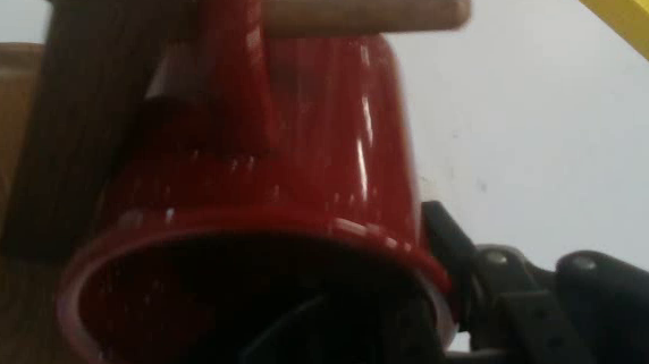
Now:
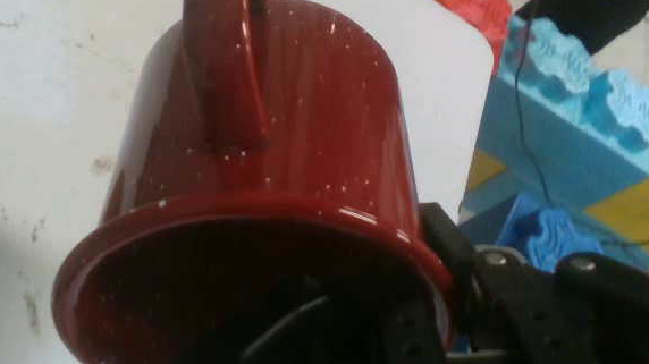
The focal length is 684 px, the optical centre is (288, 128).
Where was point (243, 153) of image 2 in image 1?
moved
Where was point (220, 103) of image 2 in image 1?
moved
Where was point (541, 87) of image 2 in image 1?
out of view
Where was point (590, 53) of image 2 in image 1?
out of view
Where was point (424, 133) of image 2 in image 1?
out of view
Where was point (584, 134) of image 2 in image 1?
out of view
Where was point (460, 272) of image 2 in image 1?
on the gripper
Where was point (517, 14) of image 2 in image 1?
out of view
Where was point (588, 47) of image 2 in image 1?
out of view
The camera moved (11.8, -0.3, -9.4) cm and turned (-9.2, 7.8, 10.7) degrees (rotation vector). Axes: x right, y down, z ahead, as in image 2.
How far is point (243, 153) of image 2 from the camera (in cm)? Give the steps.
Match in image 1: it moved, so can't triangulate
Estimated depth ~ 13.2 cm
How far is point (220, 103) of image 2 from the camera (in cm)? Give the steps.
Match in image 1: it moved, so can't triangulate
Estimated depth ~ 13.0 cm
